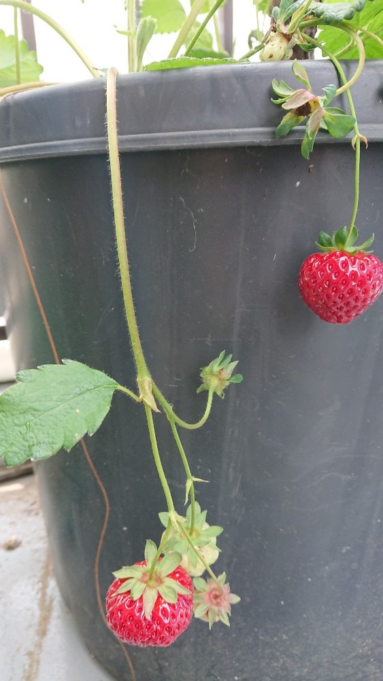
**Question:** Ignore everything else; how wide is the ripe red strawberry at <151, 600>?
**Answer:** Approximately 3.0 cm.

